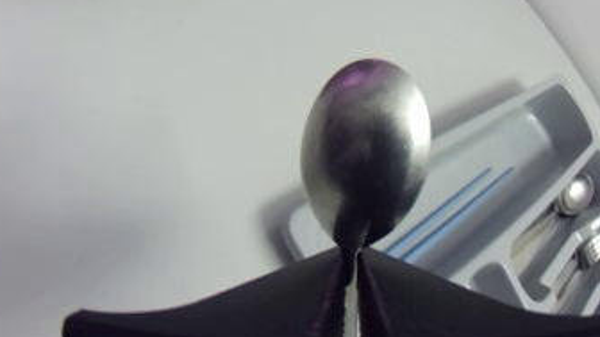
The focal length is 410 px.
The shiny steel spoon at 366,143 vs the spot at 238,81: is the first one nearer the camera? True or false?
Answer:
True
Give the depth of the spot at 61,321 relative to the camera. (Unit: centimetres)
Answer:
18.1
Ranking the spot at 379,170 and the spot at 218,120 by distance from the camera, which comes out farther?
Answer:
spot at 218,120
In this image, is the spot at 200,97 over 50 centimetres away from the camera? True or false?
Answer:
False
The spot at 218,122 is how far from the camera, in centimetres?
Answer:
26.3
